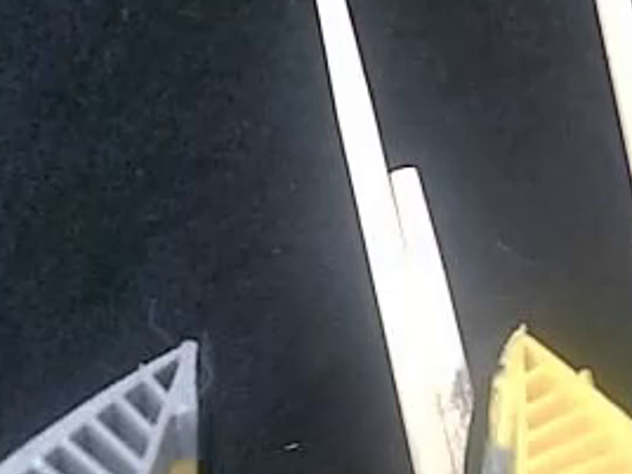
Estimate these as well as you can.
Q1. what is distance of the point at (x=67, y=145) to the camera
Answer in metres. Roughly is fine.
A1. around 0.17 m

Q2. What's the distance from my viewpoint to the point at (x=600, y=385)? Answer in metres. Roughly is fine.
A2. around 0.17 m

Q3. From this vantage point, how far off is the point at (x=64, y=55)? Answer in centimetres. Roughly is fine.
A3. around 17 cm

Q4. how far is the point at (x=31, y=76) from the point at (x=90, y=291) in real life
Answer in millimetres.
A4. around 37 mm

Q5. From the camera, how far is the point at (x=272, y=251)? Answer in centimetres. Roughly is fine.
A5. around 17 cm

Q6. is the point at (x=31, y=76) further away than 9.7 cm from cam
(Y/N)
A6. Y

